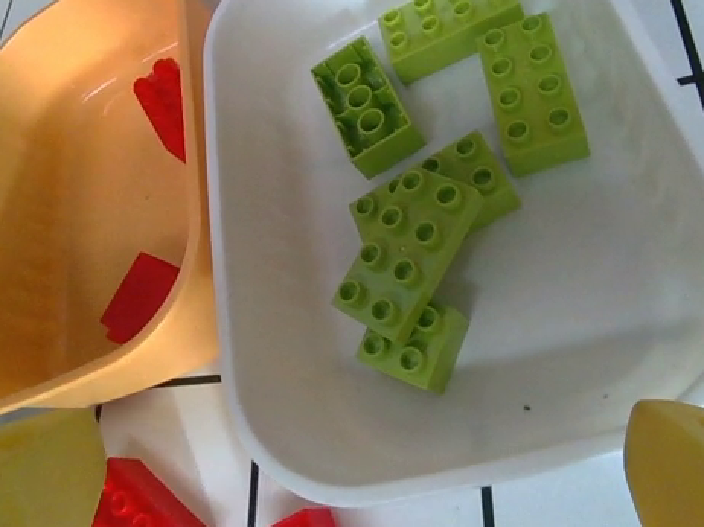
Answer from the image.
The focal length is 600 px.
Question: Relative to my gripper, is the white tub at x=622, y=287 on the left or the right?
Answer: right

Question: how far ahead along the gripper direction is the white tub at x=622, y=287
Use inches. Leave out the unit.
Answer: 5

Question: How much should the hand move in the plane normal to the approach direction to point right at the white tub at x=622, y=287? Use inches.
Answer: right by 4, then down by 2

